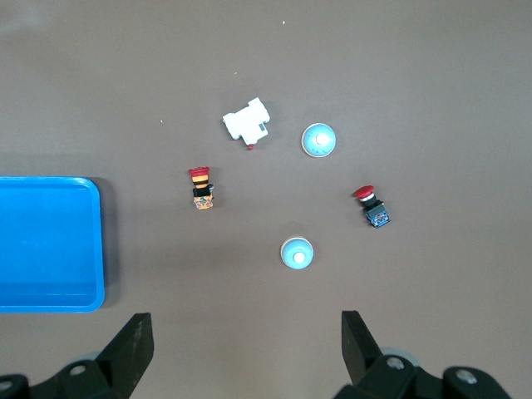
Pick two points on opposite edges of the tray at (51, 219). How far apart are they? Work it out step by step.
Real span ≈ 26.2 cm
Edge pixels: (52, 177), (52, 312)
Span in pixels = 312 - 177 = 135 px
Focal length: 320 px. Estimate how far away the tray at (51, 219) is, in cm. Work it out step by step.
Depth = focal length · real span / span in pixels = 320 · 26.2 / 135 = 62.1 cm
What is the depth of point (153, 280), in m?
0.65
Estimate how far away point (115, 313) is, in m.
0.65
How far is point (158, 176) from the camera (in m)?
0.62
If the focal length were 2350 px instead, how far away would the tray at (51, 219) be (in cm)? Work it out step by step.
Depth = focal length · real span / span in pixels = 2350 · 26.2 / 135 = 456.1 cm
